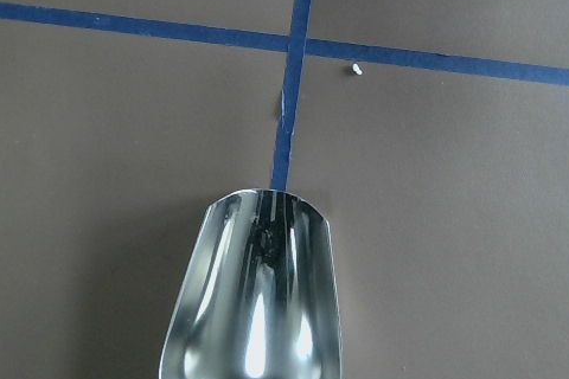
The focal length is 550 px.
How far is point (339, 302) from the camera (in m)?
0.329
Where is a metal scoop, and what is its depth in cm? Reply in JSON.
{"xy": [249, 372], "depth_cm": 30.2}
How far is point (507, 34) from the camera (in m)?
0.330
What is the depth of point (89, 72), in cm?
33.6
